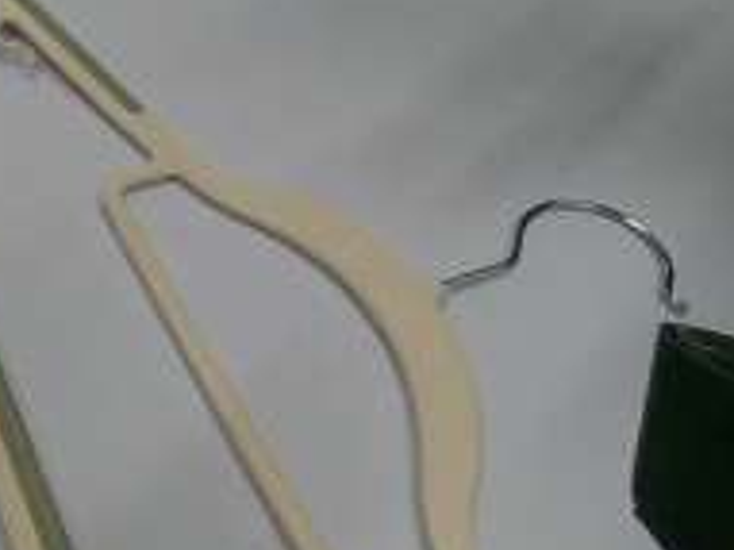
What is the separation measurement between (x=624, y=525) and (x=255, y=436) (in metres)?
0.090

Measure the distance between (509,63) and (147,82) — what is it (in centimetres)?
13.6

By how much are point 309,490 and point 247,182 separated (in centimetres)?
10.4

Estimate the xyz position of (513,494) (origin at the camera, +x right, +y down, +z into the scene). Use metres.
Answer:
(0.034, 0.053, 0.208)

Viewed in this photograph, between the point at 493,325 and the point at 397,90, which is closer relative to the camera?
the point at 493,325

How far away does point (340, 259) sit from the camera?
244 mm

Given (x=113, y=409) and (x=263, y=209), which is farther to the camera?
(x=263, y=209)

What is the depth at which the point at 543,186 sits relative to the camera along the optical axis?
11.34 inches

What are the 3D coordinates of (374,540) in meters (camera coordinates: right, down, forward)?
(0.001, 0.060, 0.191)

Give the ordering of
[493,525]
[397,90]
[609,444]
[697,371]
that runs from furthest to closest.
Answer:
[397,90] → [609,444] → [493,525] → [697,371]

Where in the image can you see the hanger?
[390, 301]

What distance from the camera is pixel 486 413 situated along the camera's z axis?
22.2cm

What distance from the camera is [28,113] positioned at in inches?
10.28

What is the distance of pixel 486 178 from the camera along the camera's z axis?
28.5cm

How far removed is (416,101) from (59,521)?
0.194 meters

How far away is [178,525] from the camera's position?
18.1 centimetres

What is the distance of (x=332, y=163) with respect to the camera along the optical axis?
0.902 ft

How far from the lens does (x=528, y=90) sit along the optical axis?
323mm
